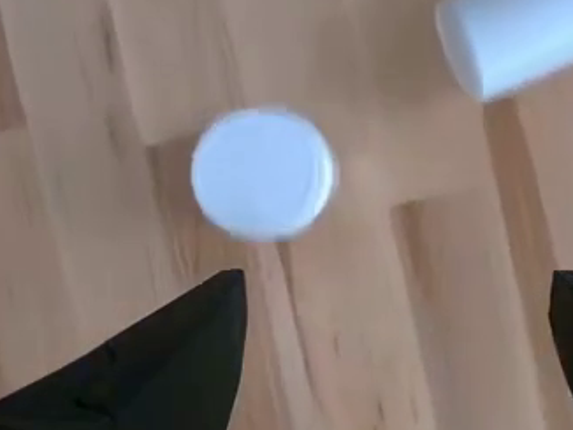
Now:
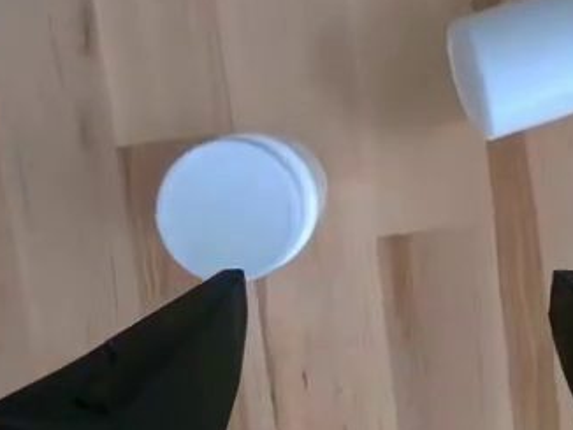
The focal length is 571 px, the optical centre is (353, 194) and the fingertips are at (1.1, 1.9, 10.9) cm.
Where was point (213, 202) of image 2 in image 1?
[242, 168]
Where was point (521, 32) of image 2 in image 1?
[502, 3]
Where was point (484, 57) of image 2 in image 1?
[469, 25]
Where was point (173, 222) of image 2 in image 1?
[208, 189]
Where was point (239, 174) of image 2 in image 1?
[263, 140]
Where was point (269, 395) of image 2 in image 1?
[303, 365]
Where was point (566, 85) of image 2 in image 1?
[546, 43]
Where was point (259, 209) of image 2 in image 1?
[283, 168]
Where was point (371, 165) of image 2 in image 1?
[377, 140]
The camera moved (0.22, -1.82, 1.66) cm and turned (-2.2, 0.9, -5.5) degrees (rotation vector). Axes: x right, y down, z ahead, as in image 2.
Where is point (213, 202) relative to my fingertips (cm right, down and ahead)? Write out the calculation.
In image 1: (242, 168)
Lens distortion: small
Without the rotation = (242, 168) rotated by (2.2, -0.9, 5.5) degrees = (236, 135)
Shift in y = 135 − 202 = -67 px
Pixels from centre = 135 − 194 = -59 px
Depth = (focal length × move down − pixels from centre × move ahead) / shift = (571 × (-1.82) − (-59) × 1.66) / (-67) = (-1039.22 − (-97.94)) / (-67) = -941.28 / (-67) = 14.0 cm
Right of the camera = (x − centre x) × depth / focal length = (213 − 353) × 14.0 / 571 = -3.4 cm
Down from the camera = (y − centre y) × depth / focal length = (202 − 194) × 14.0 / 571 = 0.2 cm
Offset = (right, down, depth) − fingertips = (-3.4, 0.2, 14.0) − (1.1, 1.9, 10.9) = (-4.5, -1.7, 3.1) cm
Between the fingers? no
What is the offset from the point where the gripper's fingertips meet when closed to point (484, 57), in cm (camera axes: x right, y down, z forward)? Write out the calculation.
In image 1: (469, 25)
Lens distortion: small
Without the rotation = (469, 25) rotated by (2.2, -0.9, 5.5) degrees = (478, 13)
Shift in y = 13 − 57 = -44 px
Pixels from centre = 13 − 194 = -181 px
Depth = (focal length × move down − pixels from centre × move ahead) / shift = (571 × (-1.82) − (-181) × 1.66) / (-44) = (-1039.22 − (-300.46)) / (-44) = -738.76 / (-44) = 16.8 cm
Right of the camera = (x − centre x) × depth / focal length = (484 − 353) × 16.8 / 571 = 3.9 cm
Down from the camera = (y − centre y) × depth / focal length = (57 − 194) × 16.8 / 571 = -4.0 cm
Offset = (right, down, depth) − fingertips = (3.9, -4.0, 16.8) − (1.1, 1.9, 10.9) = (2.8, -5.9, 5.9) cm
Between the fingers? no
